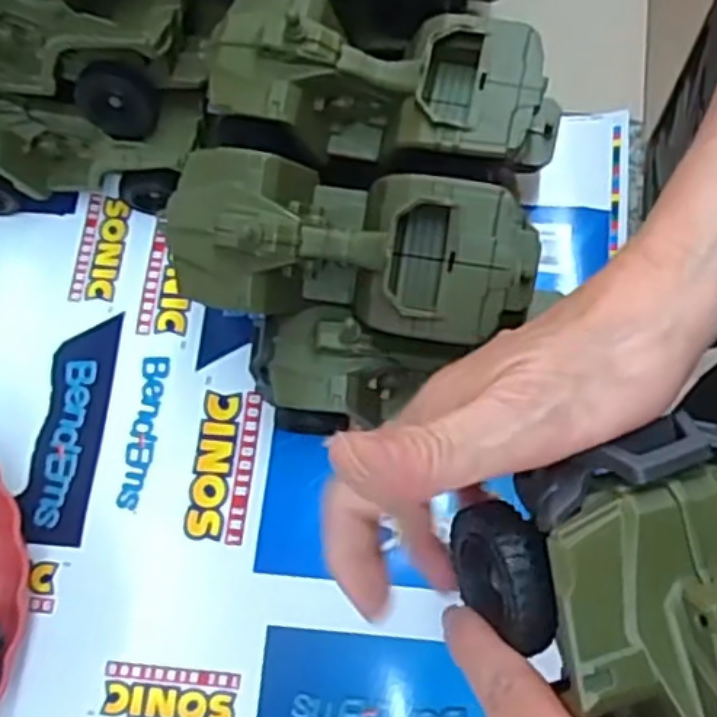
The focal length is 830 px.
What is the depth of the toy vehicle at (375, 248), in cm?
43.3
